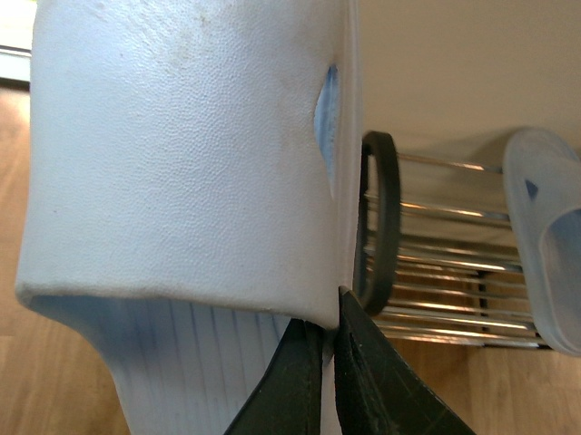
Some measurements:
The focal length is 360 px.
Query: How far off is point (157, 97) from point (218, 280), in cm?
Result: 3.6 centimetres
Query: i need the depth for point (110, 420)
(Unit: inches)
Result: 21.9 inches
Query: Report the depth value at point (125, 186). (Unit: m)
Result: 0.065 metres
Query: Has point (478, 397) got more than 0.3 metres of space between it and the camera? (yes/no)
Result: Yes
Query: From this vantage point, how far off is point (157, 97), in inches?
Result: 2.7 inches
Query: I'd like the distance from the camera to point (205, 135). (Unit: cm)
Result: 6.7 centimetres
